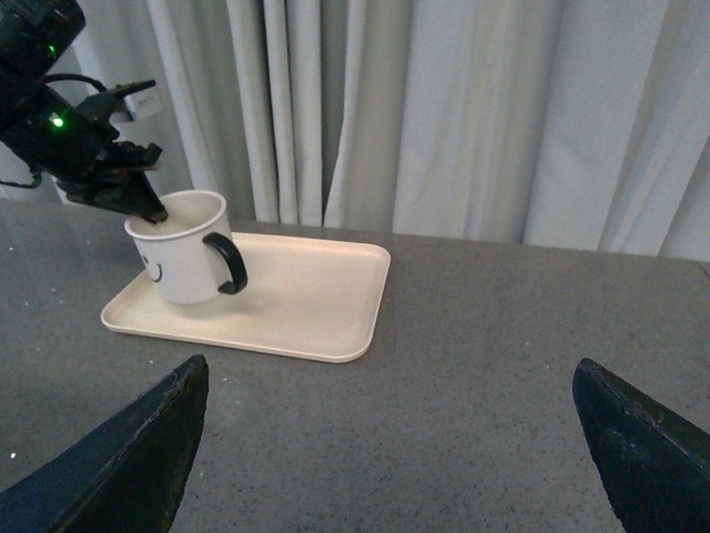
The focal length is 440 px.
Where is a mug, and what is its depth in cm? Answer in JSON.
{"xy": [191, 255], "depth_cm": 43.2}
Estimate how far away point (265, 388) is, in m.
0.413
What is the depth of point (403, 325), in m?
0.488
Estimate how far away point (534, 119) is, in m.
0.563
